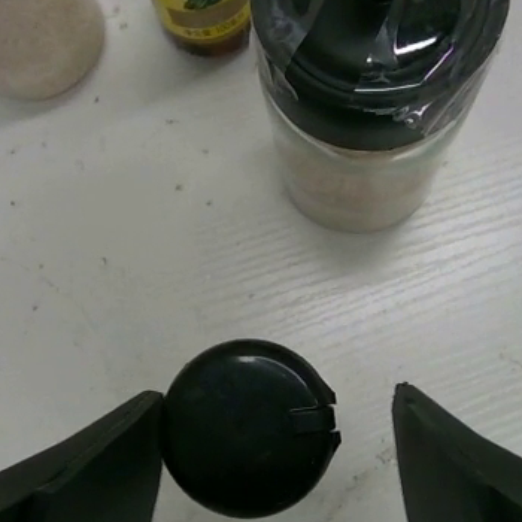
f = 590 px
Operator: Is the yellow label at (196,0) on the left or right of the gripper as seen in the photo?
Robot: left
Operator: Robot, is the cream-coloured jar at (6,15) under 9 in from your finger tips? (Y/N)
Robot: Y
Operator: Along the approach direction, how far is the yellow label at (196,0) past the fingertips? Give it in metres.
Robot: 0.15 m
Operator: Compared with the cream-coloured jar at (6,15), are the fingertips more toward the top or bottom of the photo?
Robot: bottom
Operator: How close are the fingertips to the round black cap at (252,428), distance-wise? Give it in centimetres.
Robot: 2 cm
